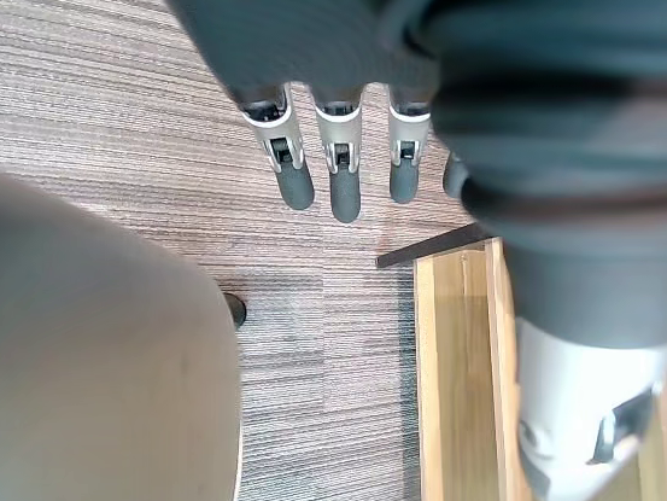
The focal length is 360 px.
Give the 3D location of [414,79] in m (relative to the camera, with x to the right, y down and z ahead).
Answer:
(0.018, -0.037, 0.080)

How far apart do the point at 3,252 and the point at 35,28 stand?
2.037 feet

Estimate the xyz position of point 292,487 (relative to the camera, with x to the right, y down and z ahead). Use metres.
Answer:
(-0.062, 0.362, 0.549)

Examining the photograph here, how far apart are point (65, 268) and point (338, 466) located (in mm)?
594

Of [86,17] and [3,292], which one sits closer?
[3,292]

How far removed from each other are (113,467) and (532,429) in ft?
0.322

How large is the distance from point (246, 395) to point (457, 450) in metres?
0.326

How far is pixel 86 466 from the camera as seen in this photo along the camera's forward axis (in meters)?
0.084

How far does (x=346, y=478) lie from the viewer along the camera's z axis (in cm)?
57.6

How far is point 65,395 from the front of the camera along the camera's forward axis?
0.274 ft

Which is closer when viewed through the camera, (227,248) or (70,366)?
(70,366)

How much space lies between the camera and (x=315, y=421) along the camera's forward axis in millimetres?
572

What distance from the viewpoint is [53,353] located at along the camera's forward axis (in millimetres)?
84

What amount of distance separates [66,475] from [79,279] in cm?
4.5

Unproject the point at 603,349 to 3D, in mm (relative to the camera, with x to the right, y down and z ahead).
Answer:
(45, 16, 57)

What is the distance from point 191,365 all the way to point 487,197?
0.374 ft

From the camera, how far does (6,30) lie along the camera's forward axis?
0.511 m

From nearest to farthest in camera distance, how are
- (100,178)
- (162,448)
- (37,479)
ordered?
(37,479), (162,448), (100,178)

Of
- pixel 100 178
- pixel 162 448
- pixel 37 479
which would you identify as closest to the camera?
pixel 37 479

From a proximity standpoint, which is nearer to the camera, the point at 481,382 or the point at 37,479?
the point at 37,479

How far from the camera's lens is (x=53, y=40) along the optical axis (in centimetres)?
52.7

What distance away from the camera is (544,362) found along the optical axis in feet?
0.212

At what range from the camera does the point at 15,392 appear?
0.074 meters
